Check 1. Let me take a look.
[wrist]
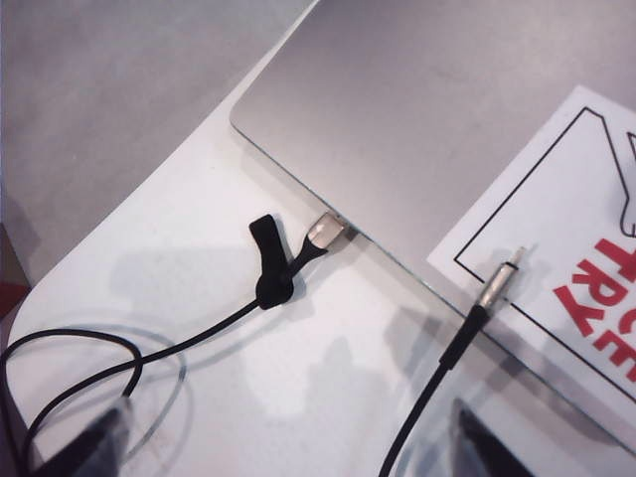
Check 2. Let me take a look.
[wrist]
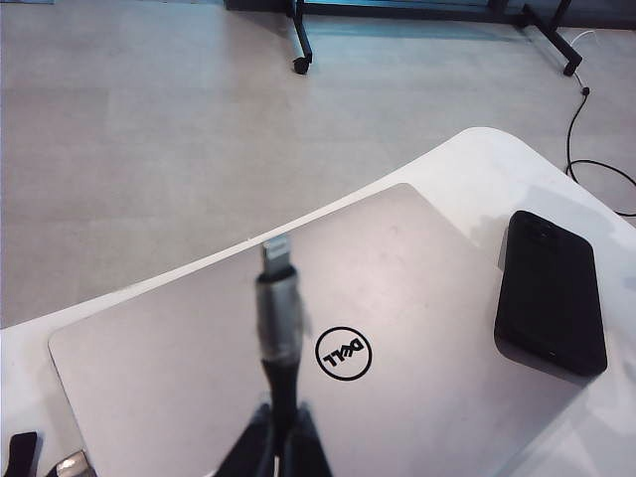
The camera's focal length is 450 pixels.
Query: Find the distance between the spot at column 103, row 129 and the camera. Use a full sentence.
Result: The distance from the camera to the spot at column 103, row 129 is 144.6 cm.
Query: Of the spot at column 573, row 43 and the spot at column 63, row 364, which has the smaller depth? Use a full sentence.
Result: Checking the spot at column 573, row 43 against the spot at column 63, row 364, the one with less depth is the spot at column 63, row 364.
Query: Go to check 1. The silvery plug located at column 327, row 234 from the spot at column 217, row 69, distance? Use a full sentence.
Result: The Euclidean distance from the silvery plug located at column 327, row 234 to the spot at column 217, row 69 measures 113.5 cm.
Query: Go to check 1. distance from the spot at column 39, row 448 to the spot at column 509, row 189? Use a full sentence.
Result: distance from the spot at column 39, row 448 to the spot at column 509, row 189 is roughly 27.7 cm
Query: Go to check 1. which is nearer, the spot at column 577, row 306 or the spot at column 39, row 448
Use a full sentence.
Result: Looking at the spot at column 577, row 306 and the spot at column 39, row 448, what sits nearer the lens is the spot at column 577, row 306.
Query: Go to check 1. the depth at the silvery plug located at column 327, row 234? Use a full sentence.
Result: In camera coordinates, the silvery plug located at column 327, row 234 has a depth of 20.7 cm.
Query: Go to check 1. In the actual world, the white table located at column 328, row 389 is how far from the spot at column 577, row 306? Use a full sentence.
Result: In the real scene, the white table located at column 328, row 389 and the spot at column 577, row 306 are separated by 10.5 cm, point to point.
